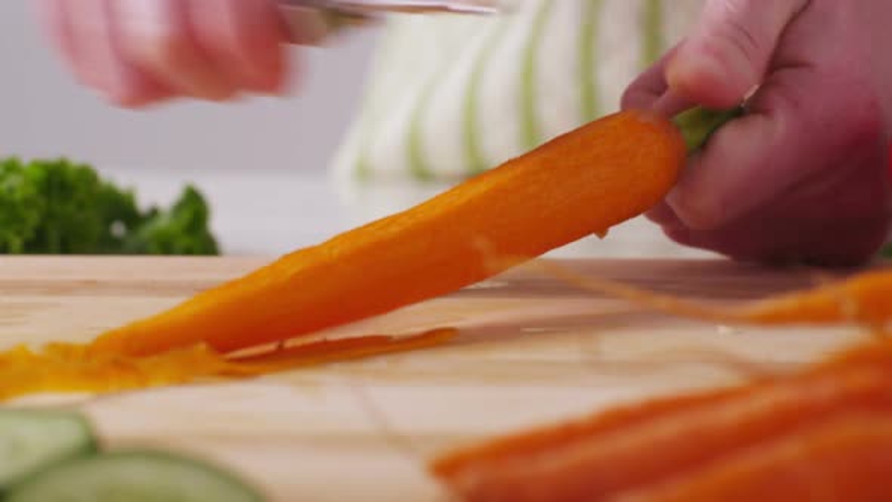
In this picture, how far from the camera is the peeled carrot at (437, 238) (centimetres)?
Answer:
48.9 centimetres
